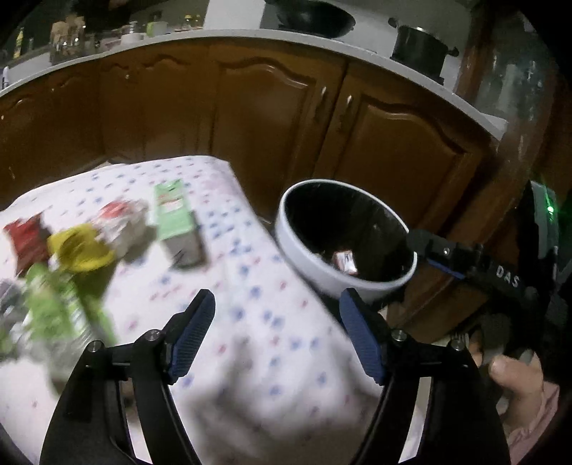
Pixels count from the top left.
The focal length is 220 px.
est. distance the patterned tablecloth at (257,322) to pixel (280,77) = 24.5 inches
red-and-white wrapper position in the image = (119,223)
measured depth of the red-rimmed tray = red-rimmed tray not visible
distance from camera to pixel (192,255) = 8.0 inches
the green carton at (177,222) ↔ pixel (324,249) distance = 10.8 inches
